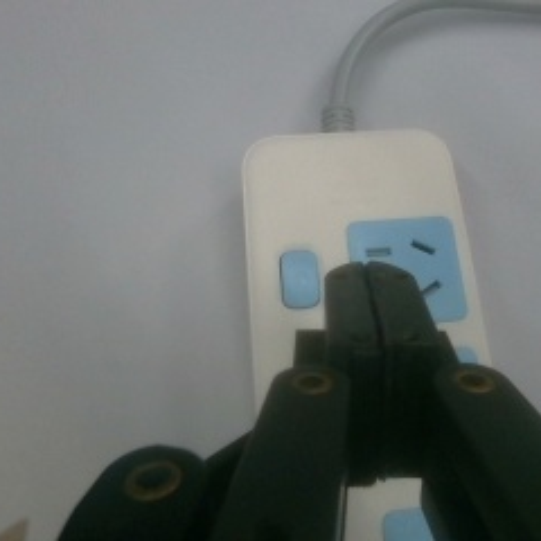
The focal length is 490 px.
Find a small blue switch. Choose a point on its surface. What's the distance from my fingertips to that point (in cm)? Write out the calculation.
Where the fingertips would meet: pixel (360, 299), depth ~ 11.2 cm
Small blue switch: pixel (296, 278), depth ~ 14.9 cm
Ahead = object depth - fingertip depth = 14.9 - 11.2 = 3.7 cm
Right of the fingertips ~ -1.6 cm
Down from the fingertips ~ -0.4 cm
Straight-line distance = sqrt(ahead**2 + right**2 + down**2) = sqrt(3.7**2 + (-1.6)**2 + (-0.4)**2) = 4.1 cm
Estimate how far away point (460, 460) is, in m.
0.063
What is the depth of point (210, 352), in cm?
16.9
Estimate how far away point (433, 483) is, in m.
0.075
